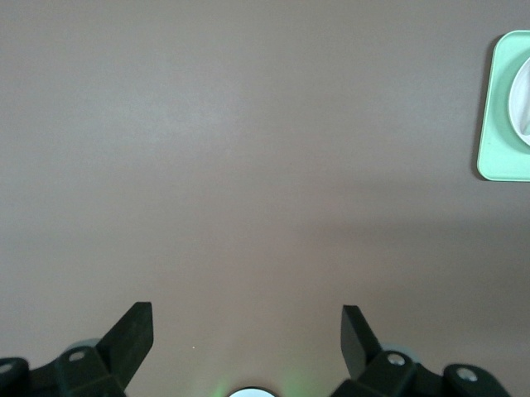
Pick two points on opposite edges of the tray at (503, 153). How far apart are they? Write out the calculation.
Physical span ≈ 26.0 cm
Opposite edges: (503, 35), (503, 180)
Span in pixels = 180 - 35 = 145 px
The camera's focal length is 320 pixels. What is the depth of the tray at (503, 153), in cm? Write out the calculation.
Distance = focal length × physical span / span in pixels = 320 × 26.0 / 145 = 57.4 cm
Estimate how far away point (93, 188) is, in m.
0.64
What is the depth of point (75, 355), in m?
0.11
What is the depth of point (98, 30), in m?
0.59
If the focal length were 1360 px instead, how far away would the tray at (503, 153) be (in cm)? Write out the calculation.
Distance = focal length × physical span / span in pixels = 1360 × 26.0 / 145 = 243.9 cm
